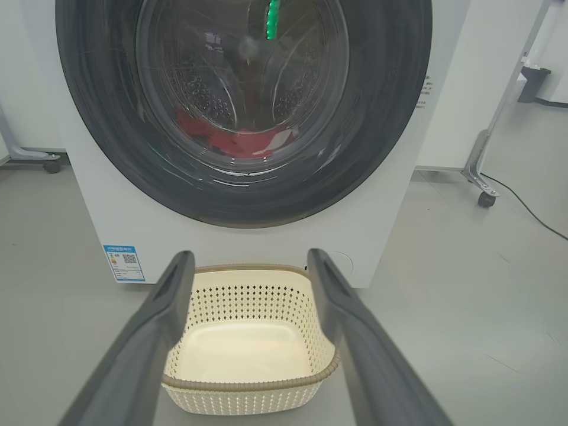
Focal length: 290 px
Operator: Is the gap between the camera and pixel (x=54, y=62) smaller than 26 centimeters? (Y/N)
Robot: N
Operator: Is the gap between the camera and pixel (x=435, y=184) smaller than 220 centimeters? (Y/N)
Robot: Y
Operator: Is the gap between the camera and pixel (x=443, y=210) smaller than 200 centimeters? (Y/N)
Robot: Y
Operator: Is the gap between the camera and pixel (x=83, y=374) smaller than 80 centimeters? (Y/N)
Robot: Y
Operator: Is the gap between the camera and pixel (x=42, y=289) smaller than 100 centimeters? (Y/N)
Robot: Y
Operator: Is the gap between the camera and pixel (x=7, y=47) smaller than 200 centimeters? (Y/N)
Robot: Y
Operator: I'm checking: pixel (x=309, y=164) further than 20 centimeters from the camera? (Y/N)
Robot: Y
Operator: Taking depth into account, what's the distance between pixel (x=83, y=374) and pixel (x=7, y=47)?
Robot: 98.9 centimeters
